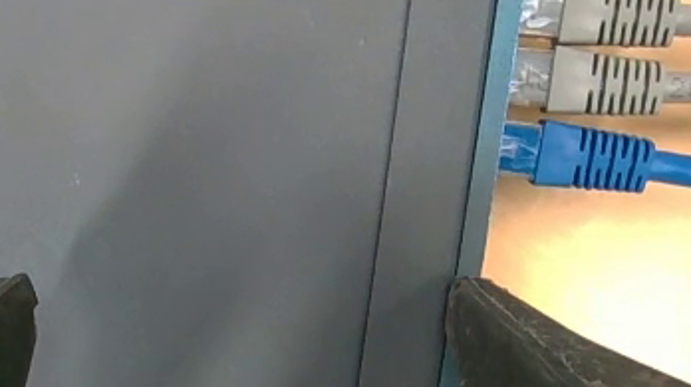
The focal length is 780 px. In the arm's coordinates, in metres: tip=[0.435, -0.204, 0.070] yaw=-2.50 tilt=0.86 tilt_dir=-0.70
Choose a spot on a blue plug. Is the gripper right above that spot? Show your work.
Blue plug: pixel (590, 155)
Where the gripper would land: (246, 288)
Error right in the image: about 0.066 m
Error up in the image: about 0.026 m
Image right, in the arm's axes = (cos(yaw), sin(yaw)) = (cos(-2.50), sin(-2.50)) = (-0.801, -0.598)
Image up, in the arm's axes = (-sin(yaw), cos(yaw)) = (0.598, -0.801)
Move = error right * image right + error up * image up = 0.066 * (-0.801, -0.598) + 0.026 * (0.598, -0.801) = (-0.037, -0.060) m
Goal = tip + move = (0.435, -0.204) + (-0.037, -0.060) = (0.398, -0.264) m
Length of the move = sqrt((-0.037)^2 + (-0.060)^2) = 0.070 m
Lined up (within 0.02 m)? 0.070 >= 0.02, so no
